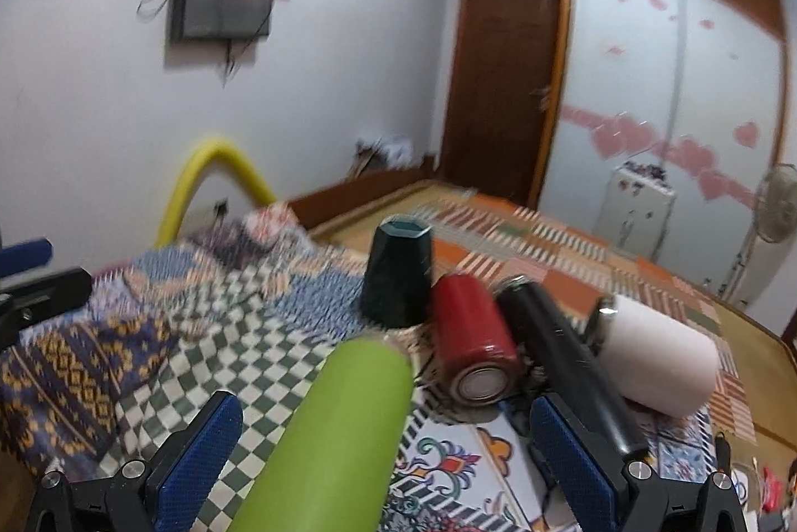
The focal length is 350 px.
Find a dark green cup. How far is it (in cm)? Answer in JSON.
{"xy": [399, 280], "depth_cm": 30.7}
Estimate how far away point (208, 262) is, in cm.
53.3
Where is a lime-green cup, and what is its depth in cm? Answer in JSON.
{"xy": [322, 467], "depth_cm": 12.7}
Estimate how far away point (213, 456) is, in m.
0.09
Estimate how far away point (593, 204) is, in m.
1.75
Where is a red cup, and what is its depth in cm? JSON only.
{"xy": [473, 344], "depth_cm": 22.3}
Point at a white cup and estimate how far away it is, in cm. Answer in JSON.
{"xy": [662, 361], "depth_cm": 20.8}
